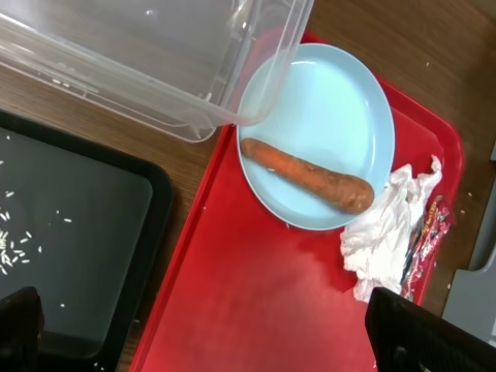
Should a rope on the carrot be pulled rightwards to centre it in the frame?
no

For someone looking through this camera's viewfinder, is the black tray at (67, 176) on their left or right?
left

Should someone who says the carrot appears left of the gripper in the wrist camera view be corrected?
yes

